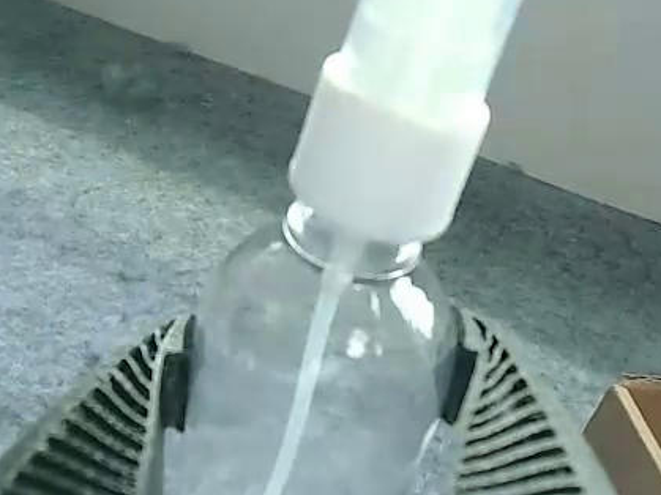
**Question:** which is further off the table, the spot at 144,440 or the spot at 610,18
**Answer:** It's the spot at 144,440.

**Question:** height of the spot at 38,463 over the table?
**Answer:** Its height is 0.137 m.

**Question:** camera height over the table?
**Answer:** The camera is at 0.214 m.

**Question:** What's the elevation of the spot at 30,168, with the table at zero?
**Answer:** Its height is 0.000 m.

